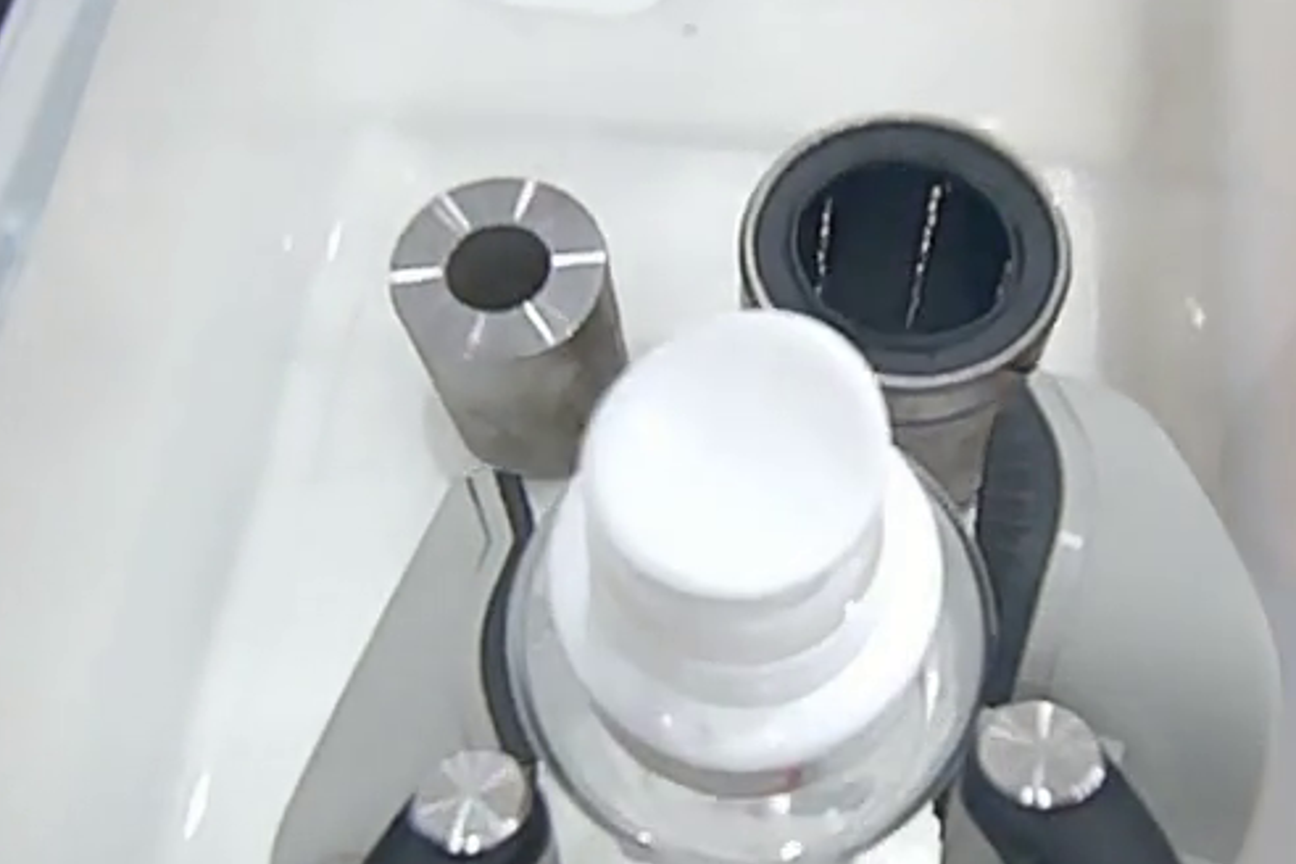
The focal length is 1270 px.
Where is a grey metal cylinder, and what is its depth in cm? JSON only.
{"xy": [509, 312], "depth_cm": 21.5}
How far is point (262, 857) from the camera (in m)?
0.23
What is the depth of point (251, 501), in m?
0.25
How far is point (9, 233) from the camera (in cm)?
17.0
